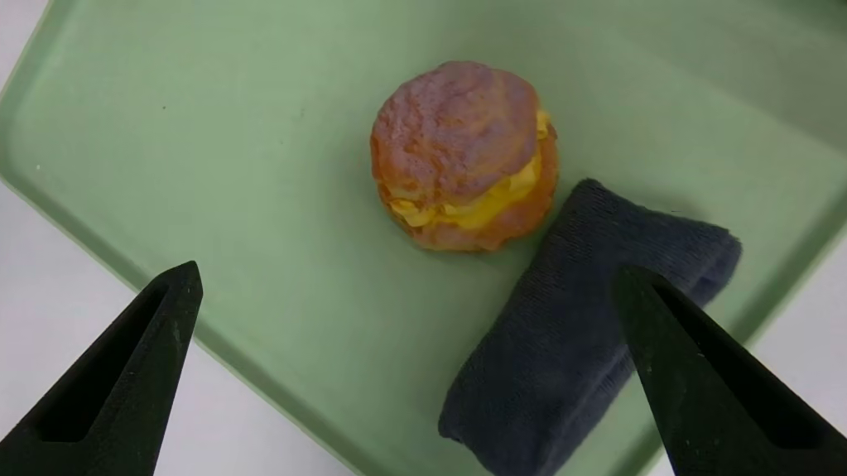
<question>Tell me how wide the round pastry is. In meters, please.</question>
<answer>I'd estimate 0.072 m.</answer>
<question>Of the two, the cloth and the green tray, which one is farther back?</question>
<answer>It's the green tray.</answer>
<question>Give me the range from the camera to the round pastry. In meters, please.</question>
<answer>Roughly 0.192 m.</answer>
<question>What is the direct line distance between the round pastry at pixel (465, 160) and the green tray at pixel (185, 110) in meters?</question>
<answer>About 0.169 m apart.</answer>
